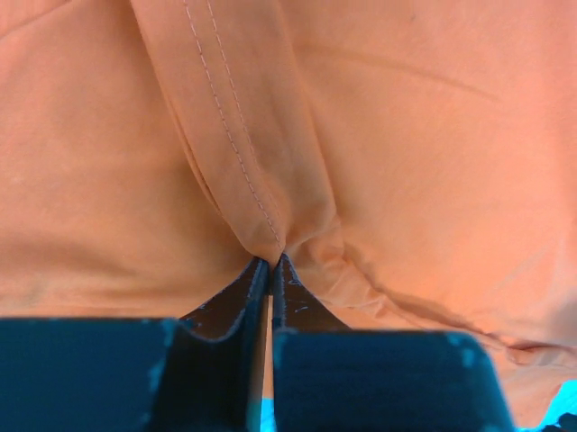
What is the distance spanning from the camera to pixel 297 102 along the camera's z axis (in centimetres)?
12.9

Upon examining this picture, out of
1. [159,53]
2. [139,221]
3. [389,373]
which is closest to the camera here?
[389,373]

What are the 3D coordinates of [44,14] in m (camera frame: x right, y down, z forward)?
(-0.064, -0.054, 0.092)

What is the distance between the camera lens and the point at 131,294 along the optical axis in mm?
144

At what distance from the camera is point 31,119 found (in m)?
0.10

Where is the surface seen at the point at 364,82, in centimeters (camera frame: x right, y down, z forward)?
(3.0, -5.2, 13.5)

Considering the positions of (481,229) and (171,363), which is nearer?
(171,363)

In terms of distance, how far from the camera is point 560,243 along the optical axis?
0.25 meters

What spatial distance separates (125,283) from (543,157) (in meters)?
0.22

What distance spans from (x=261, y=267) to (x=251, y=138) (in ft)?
0.16

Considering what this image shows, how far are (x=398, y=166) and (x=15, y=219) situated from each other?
14.9 cm

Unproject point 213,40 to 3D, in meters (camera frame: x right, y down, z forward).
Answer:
(-0.023, -0.056, 0.110)

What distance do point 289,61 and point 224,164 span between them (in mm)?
43

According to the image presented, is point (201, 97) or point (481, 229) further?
point (481, 229)

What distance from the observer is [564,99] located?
0.18m

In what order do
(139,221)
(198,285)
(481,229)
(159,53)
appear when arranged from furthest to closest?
(481,229)
(198,285)
(139,221)
(159,53)

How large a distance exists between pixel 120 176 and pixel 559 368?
0.45 metres

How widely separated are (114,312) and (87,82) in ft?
0.30

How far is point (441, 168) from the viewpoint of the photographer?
0.564 ft

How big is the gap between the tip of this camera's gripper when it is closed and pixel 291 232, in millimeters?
15

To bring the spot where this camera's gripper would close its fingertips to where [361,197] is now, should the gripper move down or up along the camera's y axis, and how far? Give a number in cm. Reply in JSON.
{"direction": "up", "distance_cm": 2.7}

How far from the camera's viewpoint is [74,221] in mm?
121

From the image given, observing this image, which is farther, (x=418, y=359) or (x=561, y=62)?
(x=561, y=62)

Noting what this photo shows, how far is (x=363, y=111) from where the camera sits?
141 millimetres

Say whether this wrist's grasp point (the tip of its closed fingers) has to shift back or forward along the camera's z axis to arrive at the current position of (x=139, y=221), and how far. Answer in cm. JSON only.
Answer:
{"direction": "back", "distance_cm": 1.9}

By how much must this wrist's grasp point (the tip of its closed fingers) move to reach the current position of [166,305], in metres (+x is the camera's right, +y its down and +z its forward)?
(-0.047, 0.021, 0.006)

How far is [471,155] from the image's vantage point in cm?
17.5
